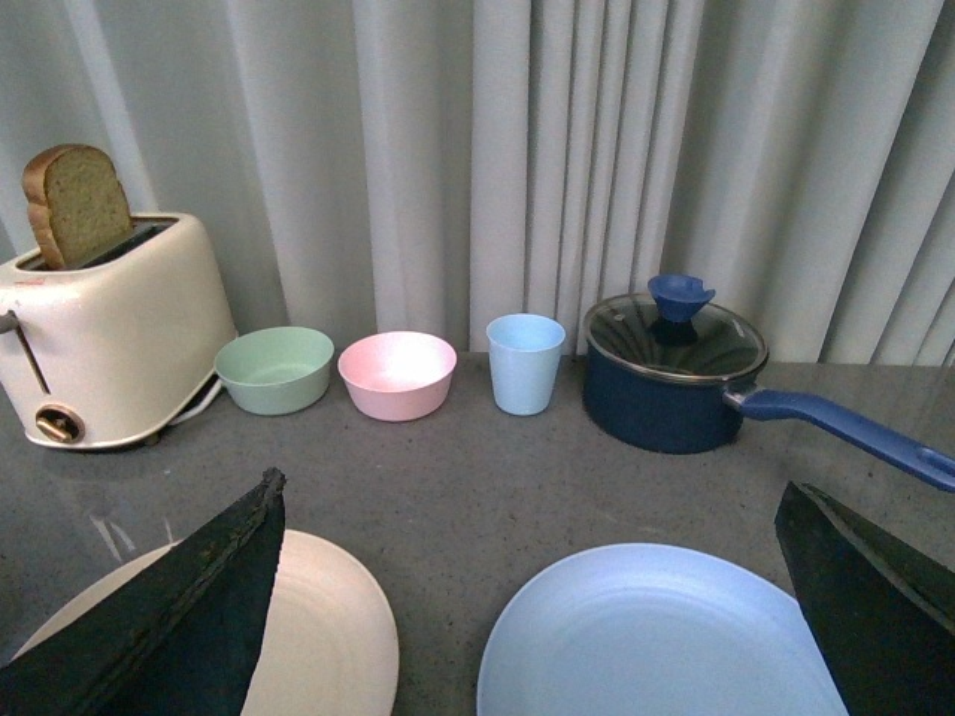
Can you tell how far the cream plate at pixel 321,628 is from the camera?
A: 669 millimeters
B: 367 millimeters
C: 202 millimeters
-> B
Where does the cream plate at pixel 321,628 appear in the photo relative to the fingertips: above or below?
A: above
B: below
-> B
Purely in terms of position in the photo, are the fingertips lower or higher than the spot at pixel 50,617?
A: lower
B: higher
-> B
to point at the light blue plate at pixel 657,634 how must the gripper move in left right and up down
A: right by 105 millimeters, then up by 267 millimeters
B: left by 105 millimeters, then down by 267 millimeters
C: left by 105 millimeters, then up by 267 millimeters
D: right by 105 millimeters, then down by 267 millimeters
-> D
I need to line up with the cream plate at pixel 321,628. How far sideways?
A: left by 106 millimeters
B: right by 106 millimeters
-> A
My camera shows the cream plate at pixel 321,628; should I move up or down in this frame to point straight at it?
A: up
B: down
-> B
